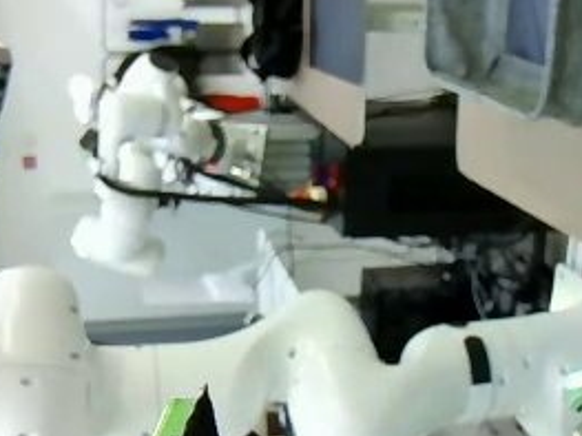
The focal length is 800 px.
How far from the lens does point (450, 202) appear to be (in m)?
2.01

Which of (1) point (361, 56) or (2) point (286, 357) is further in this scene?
(1) point (361, 56)

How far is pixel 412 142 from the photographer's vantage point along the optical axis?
197.0cm

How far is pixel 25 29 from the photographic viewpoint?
19.520 feet

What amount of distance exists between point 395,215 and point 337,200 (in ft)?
0.48

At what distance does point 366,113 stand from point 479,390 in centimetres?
124.7

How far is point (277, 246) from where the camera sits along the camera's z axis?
286.9 centimetres

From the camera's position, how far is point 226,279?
3.04 metres

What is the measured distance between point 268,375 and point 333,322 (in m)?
0.09

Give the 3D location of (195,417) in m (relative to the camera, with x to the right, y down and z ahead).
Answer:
(-0.017, 0.034, 0.136)

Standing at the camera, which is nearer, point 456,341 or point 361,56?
point 456,341

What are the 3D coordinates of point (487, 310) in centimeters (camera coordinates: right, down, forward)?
(70.5, 33.8, 286.1)

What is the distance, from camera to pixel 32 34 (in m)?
5.96

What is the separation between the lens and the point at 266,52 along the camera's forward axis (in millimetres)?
2411

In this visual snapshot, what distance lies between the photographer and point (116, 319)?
5434mm

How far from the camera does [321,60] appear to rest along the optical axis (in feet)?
7.20

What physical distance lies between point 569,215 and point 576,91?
17.1 cm

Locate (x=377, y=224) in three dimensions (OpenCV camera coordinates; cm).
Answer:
(20.8, 1.7, 196.1)

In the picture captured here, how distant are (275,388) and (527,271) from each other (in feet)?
6.43

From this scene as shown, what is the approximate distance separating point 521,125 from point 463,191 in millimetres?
1193
